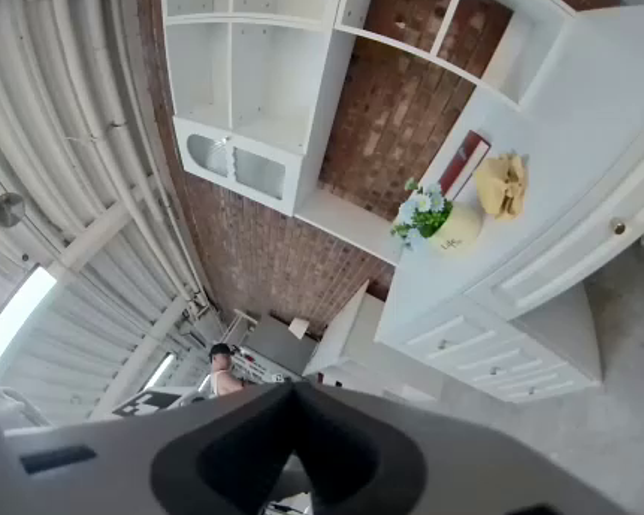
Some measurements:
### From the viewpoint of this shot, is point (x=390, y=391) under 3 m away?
Yes

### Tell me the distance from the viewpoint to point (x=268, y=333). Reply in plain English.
Around 2.7 m.

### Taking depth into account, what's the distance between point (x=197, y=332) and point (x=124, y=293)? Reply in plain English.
Straight line: 1.9 m.

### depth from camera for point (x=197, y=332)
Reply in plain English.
The camera is 3.6 m from point (x=197, y=332).

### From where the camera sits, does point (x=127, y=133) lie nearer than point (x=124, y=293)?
Yes

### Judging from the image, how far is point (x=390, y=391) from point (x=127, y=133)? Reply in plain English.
Around 2.5 m, point to point.

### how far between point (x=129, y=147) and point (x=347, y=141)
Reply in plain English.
Roughly 1.4 m.

